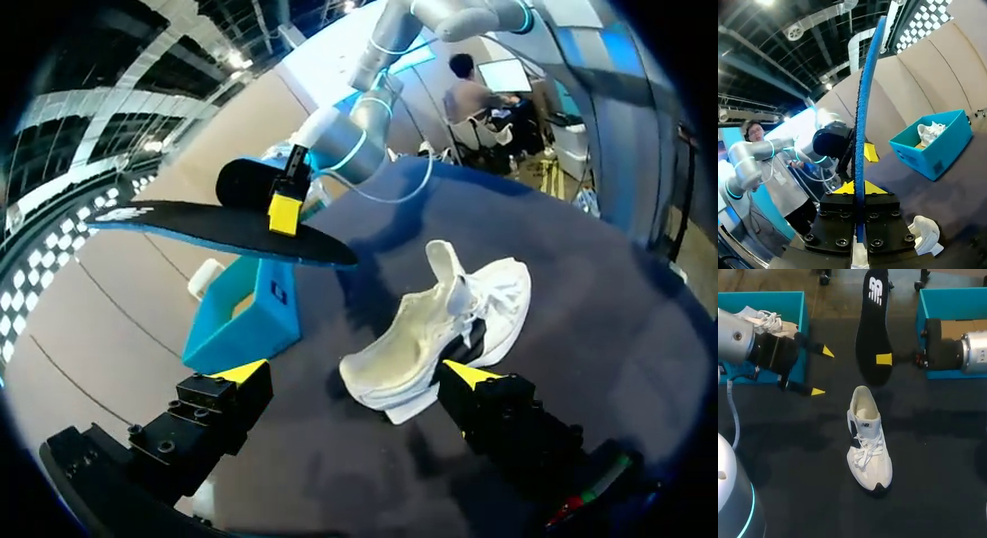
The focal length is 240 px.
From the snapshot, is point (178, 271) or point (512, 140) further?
point (178, 271)

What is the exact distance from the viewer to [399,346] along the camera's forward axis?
26.6 cm

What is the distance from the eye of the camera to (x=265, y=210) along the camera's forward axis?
264 millimetres

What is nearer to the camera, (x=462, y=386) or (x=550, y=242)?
(x=462, y=386)

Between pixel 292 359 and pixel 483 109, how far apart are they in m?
2.159

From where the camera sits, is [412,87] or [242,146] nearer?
[412,87]

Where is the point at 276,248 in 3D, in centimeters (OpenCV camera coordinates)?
(-5.4, -1.8, 15.4)

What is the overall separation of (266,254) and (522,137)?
2495 mm

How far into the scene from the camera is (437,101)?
1.478m

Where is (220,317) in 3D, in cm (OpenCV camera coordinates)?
(-46.2, 14.6, 70.2)

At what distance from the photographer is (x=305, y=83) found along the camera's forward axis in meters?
1.458

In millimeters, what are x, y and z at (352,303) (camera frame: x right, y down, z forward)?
(-8, 60, 494)

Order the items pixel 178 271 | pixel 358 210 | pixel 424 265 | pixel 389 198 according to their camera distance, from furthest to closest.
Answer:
pixel 178 271
pixel 358 210
pixel 389 198
pixel 424 265

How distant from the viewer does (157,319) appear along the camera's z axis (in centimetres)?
150.7

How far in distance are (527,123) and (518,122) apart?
0.178 metres

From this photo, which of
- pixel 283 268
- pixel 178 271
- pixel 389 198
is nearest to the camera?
pixel 283 268

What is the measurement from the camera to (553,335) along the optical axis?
22.8cm

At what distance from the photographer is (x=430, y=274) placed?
43.3 centimetres

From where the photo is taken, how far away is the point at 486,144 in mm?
1628

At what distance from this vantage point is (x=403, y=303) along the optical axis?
267 millimetres

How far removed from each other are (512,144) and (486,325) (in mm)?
2217

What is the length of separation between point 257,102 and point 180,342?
7.665 feet

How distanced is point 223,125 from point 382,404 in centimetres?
261.2
